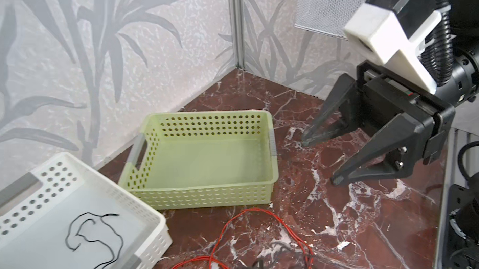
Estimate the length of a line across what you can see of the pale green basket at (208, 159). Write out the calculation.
Real size ~ 22.1 cm
Edges: (195, 111), (200, 207)
Apparent size = sqrt((200 - 195)**2 + (207 - 111)**2) = 96 px
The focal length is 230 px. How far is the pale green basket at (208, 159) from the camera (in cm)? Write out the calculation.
Distance = focal length * real size / apparent size = 230 * 22.1 / 96 = 52.9 cm
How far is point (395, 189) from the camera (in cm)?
51.8
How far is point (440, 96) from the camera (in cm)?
20.0
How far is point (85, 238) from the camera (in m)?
0.43
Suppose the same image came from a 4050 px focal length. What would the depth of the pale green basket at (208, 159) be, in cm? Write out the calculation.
Distance = focal length * real size / apparent size = 4050 * 22.1 / 96 = 932.3 cm
